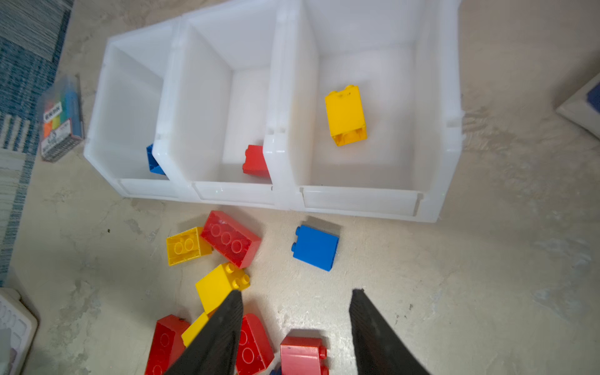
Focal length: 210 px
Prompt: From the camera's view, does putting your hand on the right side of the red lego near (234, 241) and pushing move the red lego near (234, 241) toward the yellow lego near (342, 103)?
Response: No

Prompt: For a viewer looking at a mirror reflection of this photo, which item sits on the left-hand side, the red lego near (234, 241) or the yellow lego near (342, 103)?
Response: The yellow lego

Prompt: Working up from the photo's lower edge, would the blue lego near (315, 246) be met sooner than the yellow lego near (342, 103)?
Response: Yes

